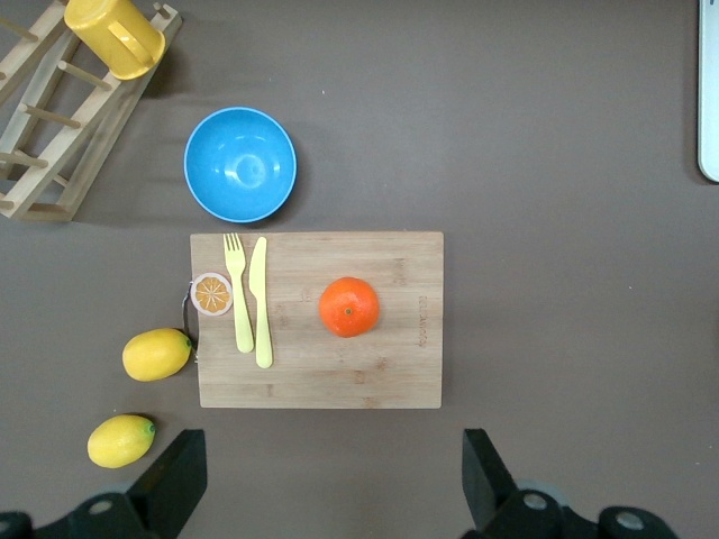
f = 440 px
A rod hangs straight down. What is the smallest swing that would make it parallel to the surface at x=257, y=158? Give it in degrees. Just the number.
81
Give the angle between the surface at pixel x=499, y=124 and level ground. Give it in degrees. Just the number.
0
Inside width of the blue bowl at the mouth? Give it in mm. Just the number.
122
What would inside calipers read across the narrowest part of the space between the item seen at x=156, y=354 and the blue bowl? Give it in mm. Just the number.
159
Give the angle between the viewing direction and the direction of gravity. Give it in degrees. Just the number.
6
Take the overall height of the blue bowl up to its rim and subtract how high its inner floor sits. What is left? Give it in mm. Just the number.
42
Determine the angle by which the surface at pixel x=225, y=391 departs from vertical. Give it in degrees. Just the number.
88
